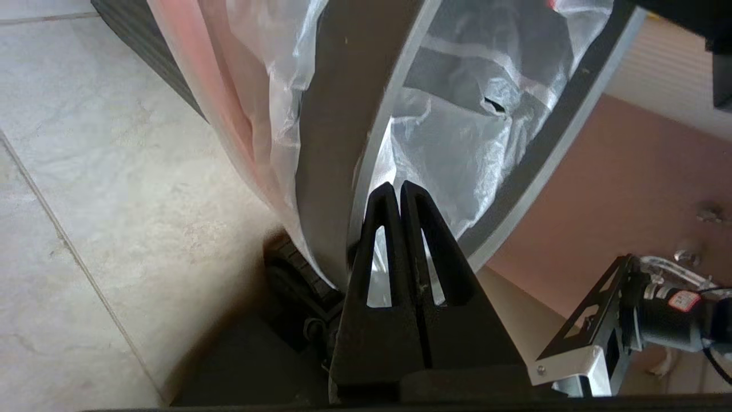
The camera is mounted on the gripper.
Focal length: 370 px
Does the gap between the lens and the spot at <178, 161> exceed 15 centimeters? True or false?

True.

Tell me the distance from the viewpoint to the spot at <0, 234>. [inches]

11.4 inches.

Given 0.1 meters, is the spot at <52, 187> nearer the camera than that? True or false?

False.

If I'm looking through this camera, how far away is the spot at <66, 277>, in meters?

0.347 meters.

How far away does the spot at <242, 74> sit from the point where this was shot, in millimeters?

115 millimeters.

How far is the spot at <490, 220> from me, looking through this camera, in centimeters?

24.6 centimeters.

